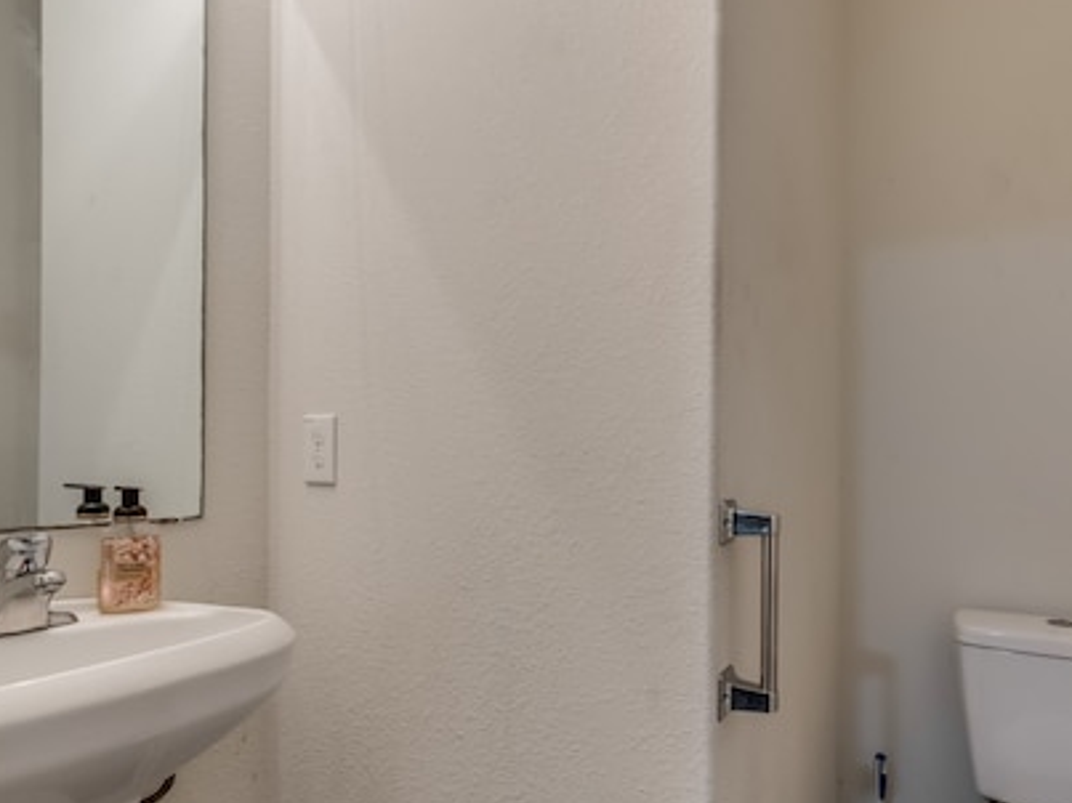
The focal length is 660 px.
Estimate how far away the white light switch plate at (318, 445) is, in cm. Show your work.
Opposite edges: (320, 413), (320, 487)
Physical size ≈ 11.9 cm
Size in the image = 487 - 413 = 74 px
Depth = focal length · physical size / size in the image = 660 · 11.9 / 74 = 106.1 cm
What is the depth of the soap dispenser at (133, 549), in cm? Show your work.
Opposite edges: (131, 485), (128, 613)
Physical size ≈ 17.4 cm
Size in the image = √((131 - 128)² + (613 - 485)²) = 128 px
Depth = focal length · physical size / size in the image = 660 · 17.4 / 128 = 89.7 cm
